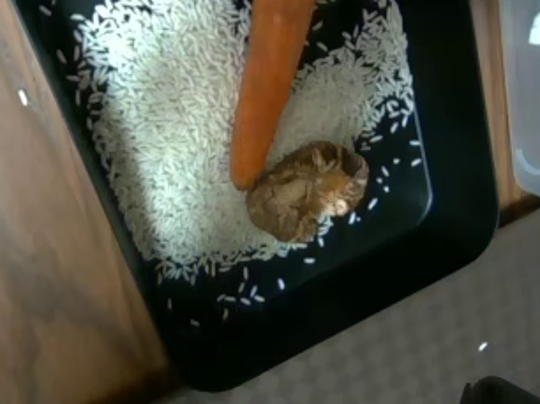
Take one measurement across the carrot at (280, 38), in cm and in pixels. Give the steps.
Actual size ~ 2.3 cm
Opposite edges: (251, 32), (302, 44)
Apparent size = sqrt((302 - 251)**2 + (44 - 32)**2) = 52 px
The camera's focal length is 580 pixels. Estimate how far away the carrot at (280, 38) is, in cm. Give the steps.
Distance = focal length * actual size / apparent size = 580 * 2.3 / 52 = 25.7 cm
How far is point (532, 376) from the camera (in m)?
0.40
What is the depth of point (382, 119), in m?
0.30
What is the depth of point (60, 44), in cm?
24.3
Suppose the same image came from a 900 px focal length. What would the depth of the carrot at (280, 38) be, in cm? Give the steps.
Distance = focal length * actual size / apparent size = 900 * 2.3 / 52 = 39.8 cm
